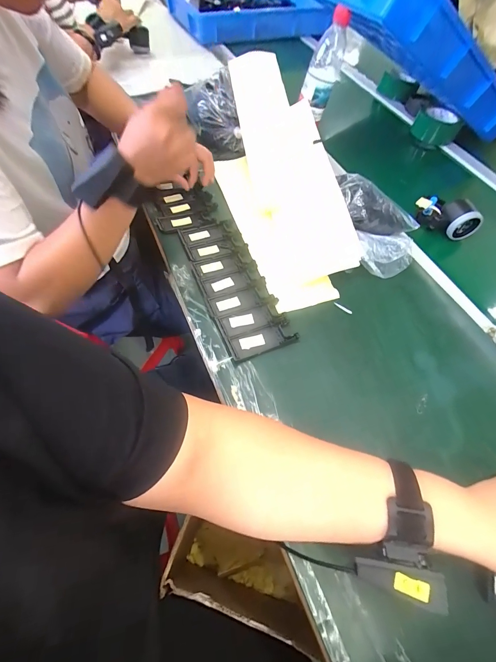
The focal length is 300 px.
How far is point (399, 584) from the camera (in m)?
0.249
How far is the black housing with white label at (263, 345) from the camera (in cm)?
44.0
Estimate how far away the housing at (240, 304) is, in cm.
47.3
